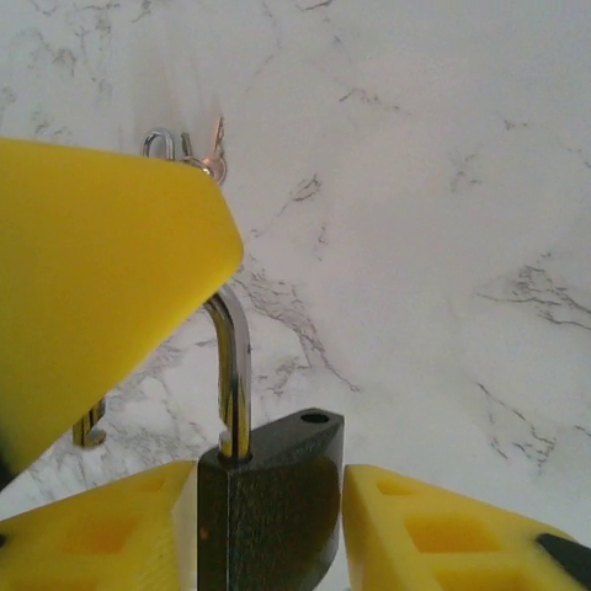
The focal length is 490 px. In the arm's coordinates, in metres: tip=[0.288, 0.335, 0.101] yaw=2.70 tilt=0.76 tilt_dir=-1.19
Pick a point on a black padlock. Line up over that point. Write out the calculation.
Black padlock: pixel (269, 474)
Spot straight below the gripper: (271, 486)
Error right in the image ≈ 0.007 m
Error up in the image ≈ 0.007 m
Image right, in the arm's axes = (cos(yaw), sin(yaw)) = (cos(2.70), sin(2.70)) = (-0.904, 0.427)
Image up, in the arm's axes = (-sin(yaw), cos(yaw)) = (-0.427, -0.904)
Move = error right × image right + error up × image up = 0.007 × (-0.904, 0.427) + 0.007 × (-0.427, -0.904) = (-0.009, -0.003) m
Goal = tip + move = (0.288, 0.335) + (-0.009, -0.003) = (0.279, 0.332) m
Length of the move = √((-0.009)² + (-0.003)²) = 0.009 m
Lined up before moving (within 0.02 m)? 0.009 < 0.02, so yes
